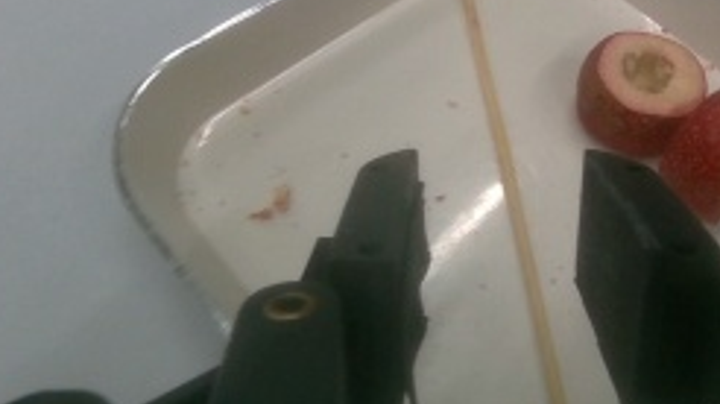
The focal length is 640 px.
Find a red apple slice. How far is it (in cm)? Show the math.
Location: (642, 74)
Endpoints: (598, 136), (672, 42)
Span in the image = √((672 - 598)² + (136 - 42)²) = 120 px
True span ≈ 3.1 cm
Distance from the camera = focal length · true span / span in the image = 640 · 3.1 / 120 = 16.5 cm
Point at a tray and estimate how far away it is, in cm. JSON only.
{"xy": [329, 80], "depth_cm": 16.5}
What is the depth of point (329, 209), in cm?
14.6
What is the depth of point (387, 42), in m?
0.173
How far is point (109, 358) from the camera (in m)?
0.128
